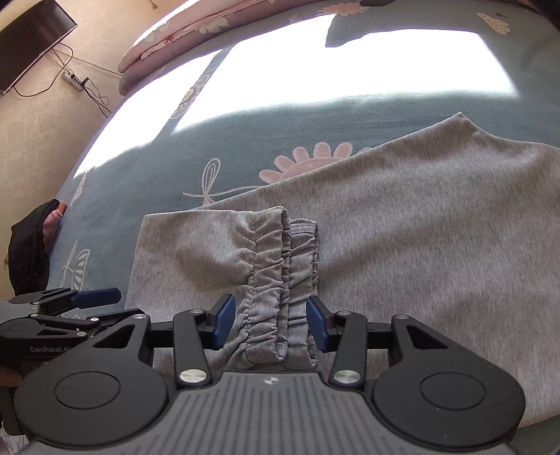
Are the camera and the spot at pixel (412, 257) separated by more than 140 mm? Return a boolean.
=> True
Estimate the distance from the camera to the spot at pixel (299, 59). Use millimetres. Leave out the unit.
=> 389
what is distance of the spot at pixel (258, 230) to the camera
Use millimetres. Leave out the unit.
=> 220
